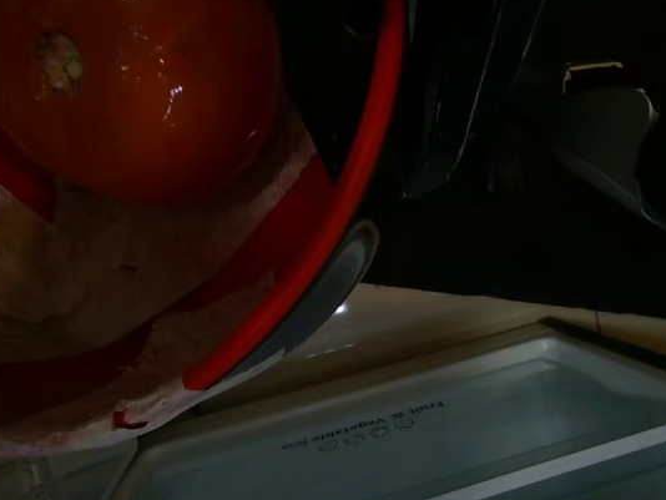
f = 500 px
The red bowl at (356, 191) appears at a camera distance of 5.8 centimetres.
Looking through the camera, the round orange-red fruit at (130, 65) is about 8.5 centimetres away.
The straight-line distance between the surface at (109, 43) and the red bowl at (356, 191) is 5.7 centimetres.
